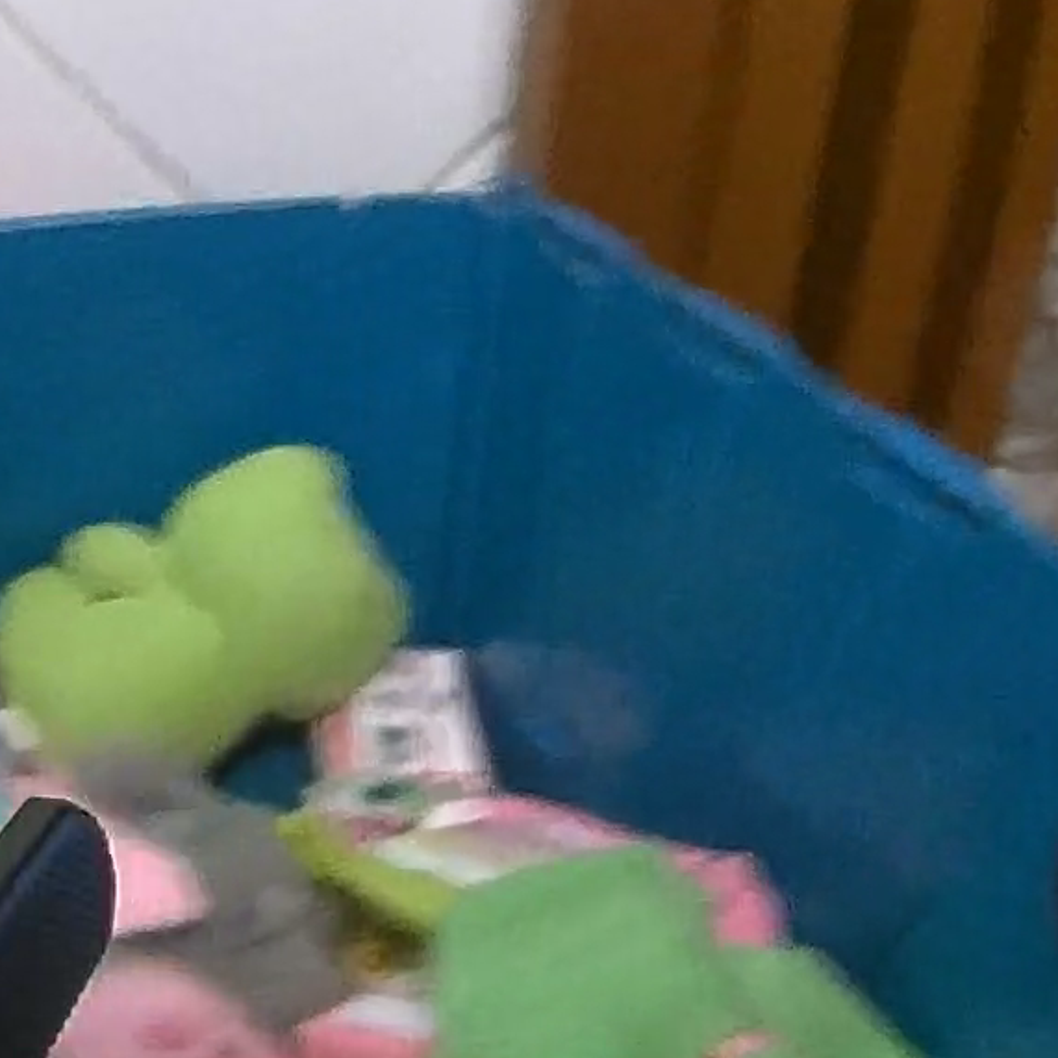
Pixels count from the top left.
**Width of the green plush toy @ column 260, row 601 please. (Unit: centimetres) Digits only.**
10.9

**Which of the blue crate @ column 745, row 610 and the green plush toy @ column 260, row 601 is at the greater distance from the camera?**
green plush toy

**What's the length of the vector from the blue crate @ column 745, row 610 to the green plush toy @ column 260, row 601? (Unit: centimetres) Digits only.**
23.0

